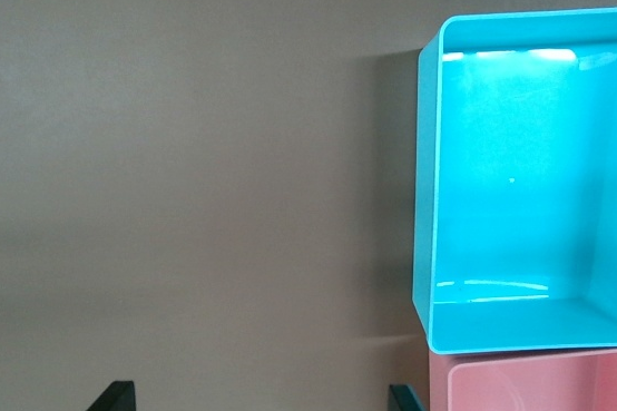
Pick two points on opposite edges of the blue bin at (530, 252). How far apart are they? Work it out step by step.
True span ≈ 31.5 cm
Edges: (530, 12), (530, 349)
Span in pixels = 349 − 12 = 337 px
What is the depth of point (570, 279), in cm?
52.0
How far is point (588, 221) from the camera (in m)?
0.502
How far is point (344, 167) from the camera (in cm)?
48.5
